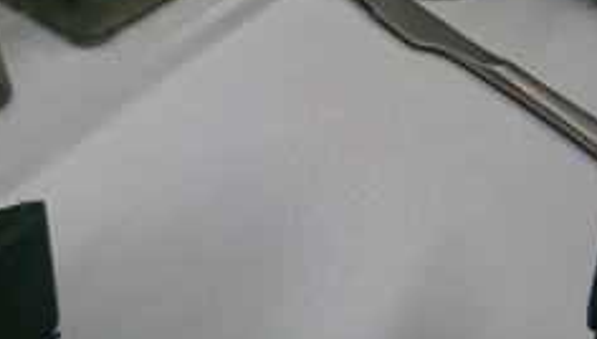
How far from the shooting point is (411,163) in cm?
18.8

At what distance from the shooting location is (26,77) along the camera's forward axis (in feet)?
0.634

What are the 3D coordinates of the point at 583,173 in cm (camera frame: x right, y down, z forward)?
(9.8, 0.1, 19.4)

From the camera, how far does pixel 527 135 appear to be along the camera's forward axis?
20.3cm

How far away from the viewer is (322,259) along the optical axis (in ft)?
0.517

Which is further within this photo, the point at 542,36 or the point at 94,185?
the point at 542,36

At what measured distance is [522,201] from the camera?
18.2cm

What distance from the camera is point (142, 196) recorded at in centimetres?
16.5

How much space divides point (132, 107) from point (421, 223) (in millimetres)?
105

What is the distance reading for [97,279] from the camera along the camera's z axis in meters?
0.144

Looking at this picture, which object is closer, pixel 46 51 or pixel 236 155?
pixel 236 155

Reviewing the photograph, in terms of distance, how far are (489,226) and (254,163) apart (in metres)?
0.077

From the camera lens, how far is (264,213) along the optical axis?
0.545ft

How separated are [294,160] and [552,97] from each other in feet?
0.338

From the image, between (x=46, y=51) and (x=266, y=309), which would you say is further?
(x=46, y=51)

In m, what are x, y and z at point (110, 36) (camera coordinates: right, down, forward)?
(-0.073, -0.051, 0.209)

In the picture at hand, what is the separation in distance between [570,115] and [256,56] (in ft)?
0.389

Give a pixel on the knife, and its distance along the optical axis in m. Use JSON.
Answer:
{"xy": [494, 69], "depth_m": 0.219}
